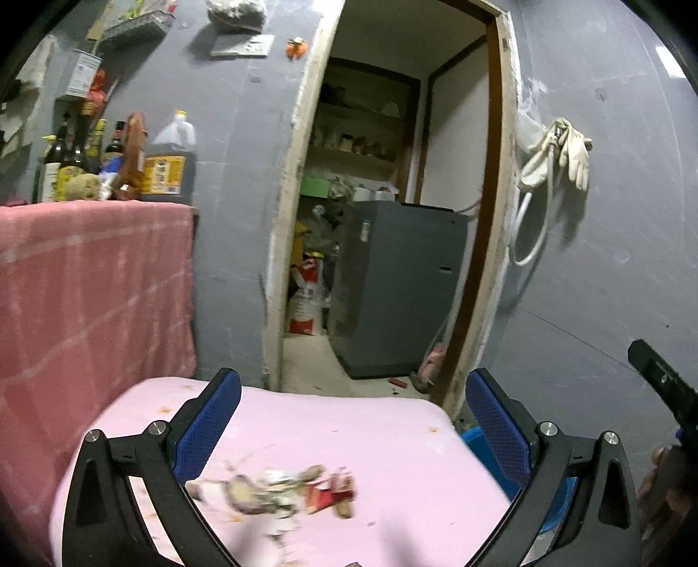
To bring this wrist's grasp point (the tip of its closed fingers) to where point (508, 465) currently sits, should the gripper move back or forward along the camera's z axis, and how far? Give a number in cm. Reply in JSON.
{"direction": "back", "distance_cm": 7.0}

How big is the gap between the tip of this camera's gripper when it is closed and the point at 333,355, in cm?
140.5

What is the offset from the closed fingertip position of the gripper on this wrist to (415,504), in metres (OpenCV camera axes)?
(0.062, 0.167, 0.061)

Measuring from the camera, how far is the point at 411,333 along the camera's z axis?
126.5cm

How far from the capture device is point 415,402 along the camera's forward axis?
1.247ft

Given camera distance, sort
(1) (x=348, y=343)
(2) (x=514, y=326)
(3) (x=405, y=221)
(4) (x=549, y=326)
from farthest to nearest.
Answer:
(1) (x=348, y=343)
(3) (x=405, y=221)
(2) (x=514, y=326)
(4) (x=549, y=326)

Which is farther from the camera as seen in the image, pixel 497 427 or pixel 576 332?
pixel 576 332

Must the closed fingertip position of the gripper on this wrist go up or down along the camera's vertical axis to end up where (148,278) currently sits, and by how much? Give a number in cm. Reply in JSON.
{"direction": "up", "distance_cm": 6.1}

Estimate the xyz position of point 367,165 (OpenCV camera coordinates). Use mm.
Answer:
(124, -979, 1864)

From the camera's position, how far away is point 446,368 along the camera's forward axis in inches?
40.79

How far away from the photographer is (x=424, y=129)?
1.678m

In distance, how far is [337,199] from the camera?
1706mm

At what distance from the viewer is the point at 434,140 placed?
157.8 centimetres

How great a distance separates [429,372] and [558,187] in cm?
101.2

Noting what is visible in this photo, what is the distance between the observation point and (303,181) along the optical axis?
5.412 ft

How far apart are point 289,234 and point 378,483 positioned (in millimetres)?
604

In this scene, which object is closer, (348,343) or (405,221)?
(405,221)

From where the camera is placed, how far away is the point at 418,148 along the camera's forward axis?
175.1 centimetres

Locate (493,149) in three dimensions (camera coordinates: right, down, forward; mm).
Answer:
(542, -547, 802)

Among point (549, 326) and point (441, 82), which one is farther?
point (441, 82)

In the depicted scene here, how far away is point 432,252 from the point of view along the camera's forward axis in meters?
1.179

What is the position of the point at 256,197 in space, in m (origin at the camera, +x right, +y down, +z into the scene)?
(-0.239, -0.243, 0.616)

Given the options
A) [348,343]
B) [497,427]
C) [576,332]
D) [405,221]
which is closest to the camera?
[497,427]

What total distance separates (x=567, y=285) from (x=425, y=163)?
1417mm

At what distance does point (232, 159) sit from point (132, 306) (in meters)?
0.443

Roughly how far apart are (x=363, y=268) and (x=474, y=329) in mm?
530

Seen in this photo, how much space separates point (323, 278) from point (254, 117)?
1.216 meters
